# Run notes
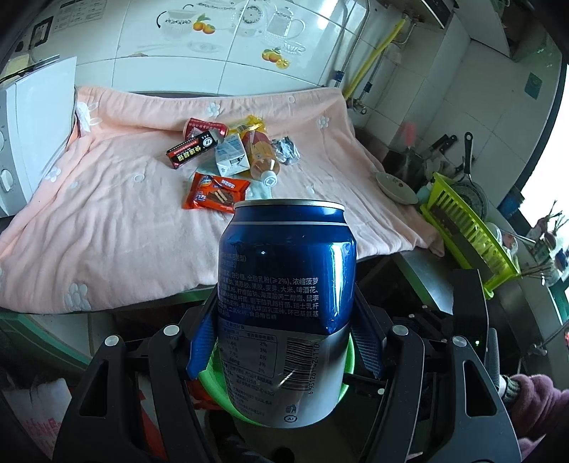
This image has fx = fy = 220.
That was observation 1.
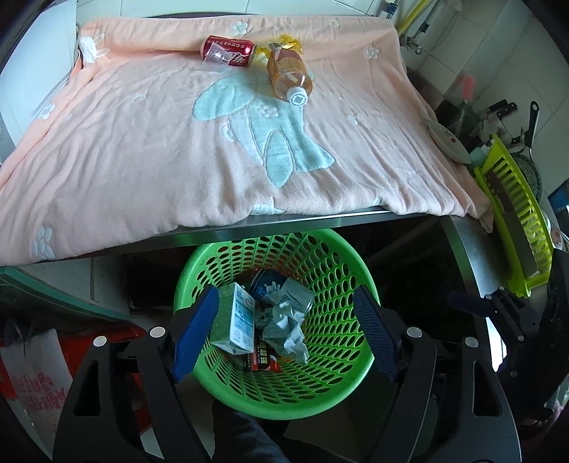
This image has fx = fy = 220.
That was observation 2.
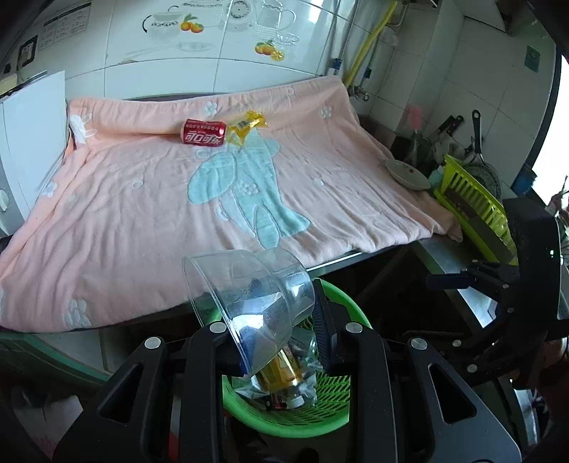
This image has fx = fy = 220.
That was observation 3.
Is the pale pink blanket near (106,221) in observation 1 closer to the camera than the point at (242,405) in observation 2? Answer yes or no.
no
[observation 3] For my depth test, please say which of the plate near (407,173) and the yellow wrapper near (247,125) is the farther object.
the plate
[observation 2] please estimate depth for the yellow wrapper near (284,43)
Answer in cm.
35.1 centimeters
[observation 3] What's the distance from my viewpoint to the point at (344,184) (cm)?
51.3 centimeters
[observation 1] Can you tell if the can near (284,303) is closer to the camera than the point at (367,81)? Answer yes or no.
yes
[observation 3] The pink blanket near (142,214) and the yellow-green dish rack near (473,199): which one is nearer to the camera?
the pink blanket
